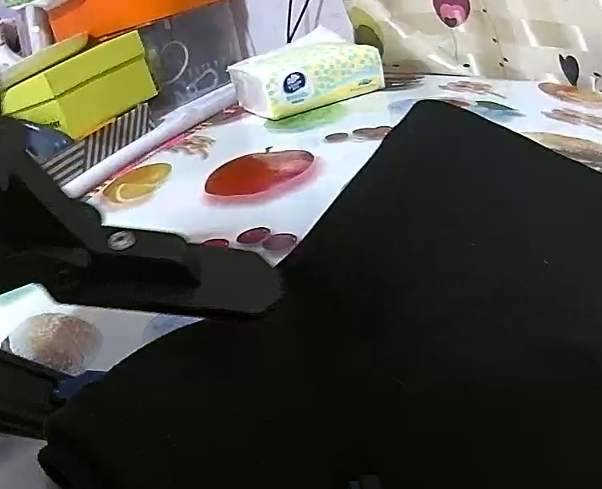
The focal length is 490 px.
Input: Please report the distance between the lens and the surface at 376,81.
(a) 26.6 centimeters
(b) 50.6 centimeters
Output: b
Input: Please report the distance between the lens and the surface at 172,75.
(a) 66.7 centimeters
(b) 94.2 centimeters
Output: a
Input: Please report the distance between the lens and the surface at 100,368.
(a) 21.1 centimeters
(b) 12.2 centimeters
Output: a
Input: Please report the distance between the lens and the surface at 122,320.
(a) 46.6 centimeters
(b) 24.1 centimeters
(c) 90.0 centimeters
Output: b
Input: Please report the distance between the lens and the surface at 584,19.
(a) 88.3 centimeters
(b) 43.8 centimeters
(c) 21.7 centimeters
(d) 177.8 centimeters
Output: b
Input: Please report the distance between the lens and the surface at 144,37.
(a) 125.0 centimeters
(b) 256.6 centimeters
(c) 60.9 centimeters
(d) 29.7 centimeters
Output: c
